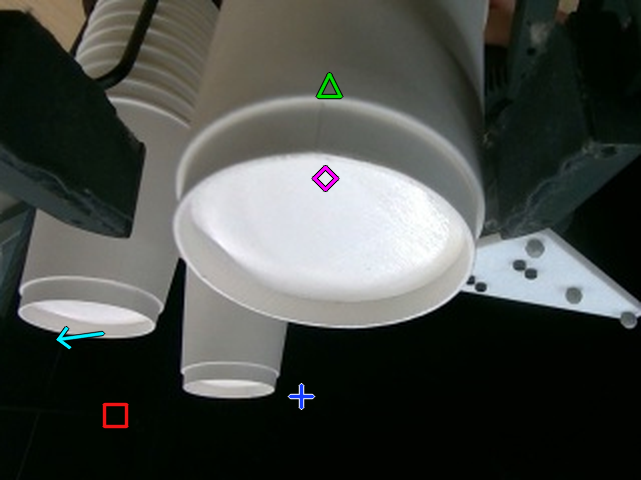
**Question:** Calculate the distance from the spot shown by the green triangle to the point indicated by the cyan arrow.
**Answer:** Estimated: 141.0 centimetres.

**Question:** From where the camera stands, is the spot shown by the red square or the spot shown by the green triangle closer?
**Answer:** That would be the spot shown by the green triangle.

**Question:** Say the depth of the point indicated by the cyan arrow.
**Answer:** Depth: 125.7 centimetres.

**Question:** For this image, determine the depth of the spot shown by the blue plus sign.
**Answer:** The depth is 115.1 centimetres.

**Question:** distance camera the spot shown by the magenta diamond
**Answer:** The spot shown by the magenta diamond sits about 9.1 centimetres away.

